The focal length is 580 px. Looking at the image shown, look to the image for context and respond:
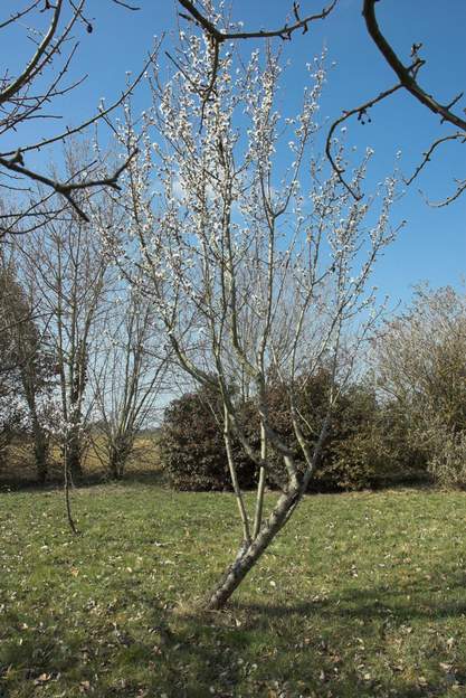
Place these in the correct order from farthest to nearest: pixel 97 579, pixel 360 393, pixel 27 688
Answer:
1. pixel 360 393
2. pixel 97 579
3. pixel 27 688

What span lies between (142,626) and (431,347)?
1081 cm

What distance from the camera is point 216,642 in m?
4.05

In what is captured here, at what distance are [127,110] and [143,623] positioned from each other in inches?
162

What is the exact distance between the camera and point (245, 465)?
543 inches

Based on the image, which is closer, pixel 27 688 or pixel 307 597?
pixel 27 688

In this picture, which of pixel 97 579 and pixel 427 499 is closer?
pixel 97 579

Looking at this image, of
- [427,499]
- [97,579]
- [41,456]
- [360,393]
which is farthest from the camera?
[41,456]

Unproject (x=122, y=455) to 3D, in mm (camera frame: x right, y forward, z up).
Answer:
(-3096, 16141, -2986)

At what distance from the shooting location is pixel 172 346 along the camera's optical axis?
4.66 metres

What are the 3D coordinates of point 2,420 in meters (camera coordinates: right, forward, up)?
(-6.29, 15.76, -1.94)

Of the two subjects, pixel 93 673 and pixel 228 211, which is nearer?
pixel 93 673

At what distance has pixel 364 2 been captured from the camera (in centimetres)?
114

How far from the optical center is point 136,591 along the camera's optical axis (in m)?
5.13

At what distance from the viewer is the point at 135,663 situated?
12.4 ft

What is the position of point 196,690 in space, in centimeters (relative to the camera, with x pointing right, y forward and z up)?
(-22, 349, -207)

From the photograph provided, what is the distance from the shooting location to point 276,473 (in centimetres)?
466

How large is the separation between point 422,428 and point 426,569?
7490mm

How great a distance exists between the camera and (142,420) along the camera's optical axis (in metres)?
16.7

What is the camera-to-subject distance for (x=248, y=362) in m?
4.59

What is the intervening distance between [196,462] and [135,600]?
897cm

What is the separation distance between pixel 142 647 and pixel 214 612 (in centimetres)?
71

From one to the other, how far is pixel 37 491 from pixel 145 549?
8.40m
